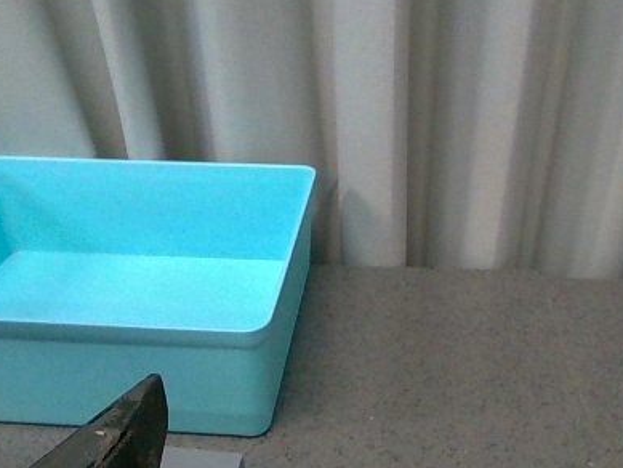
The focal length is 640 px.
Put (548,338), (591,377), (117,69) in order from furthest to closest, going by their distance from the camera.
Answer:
(117,69) → (548,338) → (591,377)

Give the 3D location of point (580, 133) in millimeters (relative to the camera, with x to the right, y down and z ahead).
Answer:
(248, -93, 571)

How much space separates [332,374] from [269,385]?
0.079 meters

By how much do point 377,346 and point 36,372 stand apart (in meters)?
0.249

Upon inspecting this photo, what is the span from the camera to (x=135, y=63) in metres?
0.565

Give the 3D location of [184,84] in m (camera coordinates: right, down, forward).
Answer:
(-0.116, -0.139, 0.607)

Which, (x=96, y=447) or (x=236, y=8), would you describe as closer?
(x=96, y=447)

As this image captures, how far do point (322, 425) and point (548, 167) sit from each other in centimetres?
33.0

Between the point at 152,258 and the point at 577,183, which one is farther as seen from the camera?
the point at 152,258

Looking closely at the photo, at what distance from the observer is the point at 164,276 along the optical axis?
2.013ft

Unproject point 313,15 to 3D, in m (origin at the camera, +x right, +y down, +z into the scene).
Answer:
(0.002, -0.187, 0.551)

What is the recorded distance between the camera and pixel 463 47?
1.781ft

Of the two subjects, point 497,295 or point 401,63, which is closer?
point 401,63

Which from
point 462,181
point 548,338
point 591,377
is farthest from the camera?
point 462,181

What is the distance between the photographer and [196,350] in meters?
0.396

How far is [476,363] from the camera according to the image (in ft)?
1.620

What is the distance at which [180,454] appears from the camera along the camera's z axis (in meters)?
0.334

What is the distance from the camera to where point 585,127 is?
567 millimetres

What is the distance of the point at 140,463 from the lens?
0.293 ft

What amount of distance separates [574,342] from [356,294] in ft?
0.635

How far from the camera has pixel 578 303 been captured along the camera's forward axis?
1.828ft

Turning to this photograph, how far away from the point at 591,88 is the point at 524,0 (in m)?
0.112

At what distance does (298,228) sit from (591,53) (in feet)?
0.979
